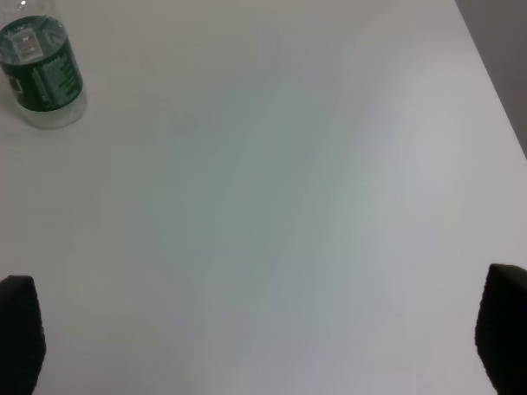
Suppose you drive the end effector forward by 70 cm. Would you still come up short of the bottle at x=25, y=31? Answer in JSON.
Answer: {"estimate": false}
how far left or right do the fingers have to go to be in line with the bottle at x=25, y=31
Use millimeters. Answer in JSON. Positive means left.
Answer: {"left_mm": 149}
